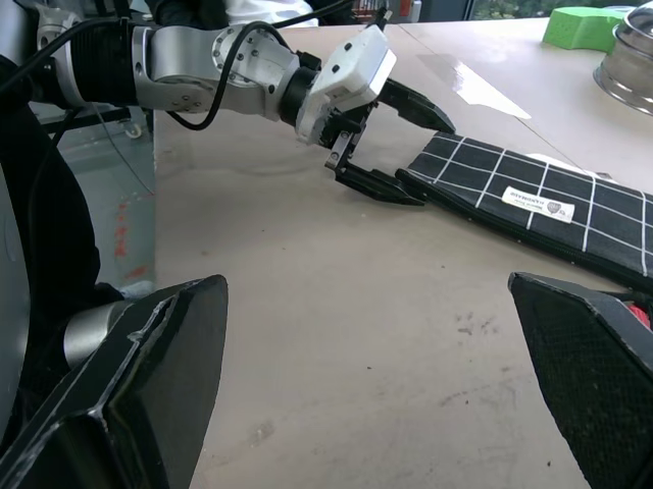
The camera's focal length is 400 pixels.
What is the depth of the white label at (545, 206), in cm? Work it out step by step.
Actual size ≈ 5.1 cm
Opposite edges: (503, 194), (572, 214)
Size in pixels = √((572 − 503)² + (214 − 194)²) = 72 px
Distance = focal length × actual size / size in pixels = 400 × 5.1 / 72 = 28.3 cm
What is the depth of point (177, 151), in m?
0.373
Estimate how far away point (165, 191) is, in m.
0.331
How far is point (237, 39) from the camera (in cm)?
27.9
